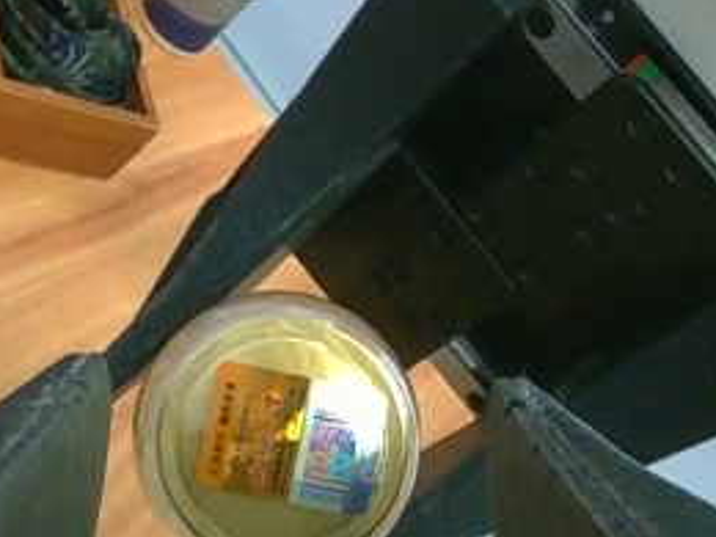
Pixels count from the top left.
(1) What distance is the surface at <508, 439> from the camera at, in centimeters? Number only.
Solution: 13.6
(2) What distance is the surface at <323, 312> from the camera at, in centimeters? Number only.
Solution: 15.9
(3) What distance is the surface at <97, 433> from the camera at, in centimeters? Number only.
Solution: 14.2
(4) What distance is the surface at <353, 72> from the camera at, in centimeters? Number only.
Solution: 18.9
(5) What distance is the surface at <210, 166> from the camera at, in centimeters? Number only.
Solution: 63.2
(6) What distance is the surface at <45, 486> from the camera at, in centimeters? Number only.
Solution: 11.5
